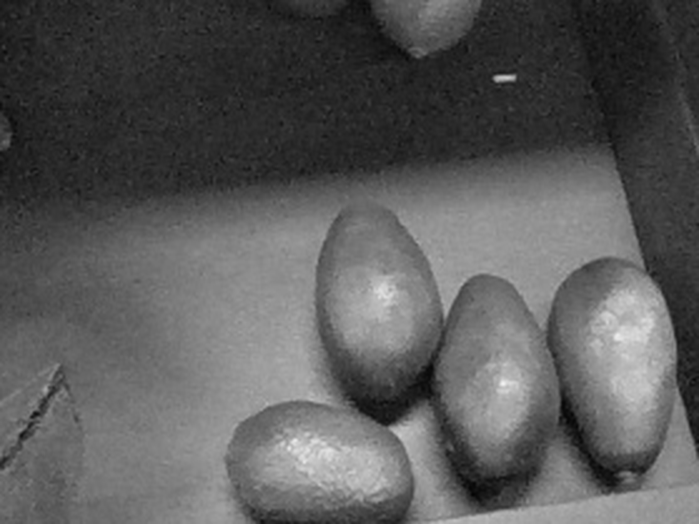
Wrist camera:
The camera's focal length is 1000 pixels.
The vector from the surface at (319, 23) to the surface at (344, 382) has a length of 8.3 in.
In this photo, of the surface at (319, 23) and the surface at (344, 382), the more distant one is the surface at (319, 23).
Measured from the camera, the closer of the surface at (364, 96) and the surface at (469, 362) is the surface at (469, 362).
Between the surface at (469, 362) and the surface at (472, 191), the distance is 4.7 in.
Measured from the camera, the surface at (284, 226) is 19.3 in away.
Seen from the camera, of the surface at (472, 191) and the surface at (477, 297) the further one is the surface at (472, 191).
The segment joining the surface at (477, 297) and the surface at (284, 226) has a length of 4.3 in.
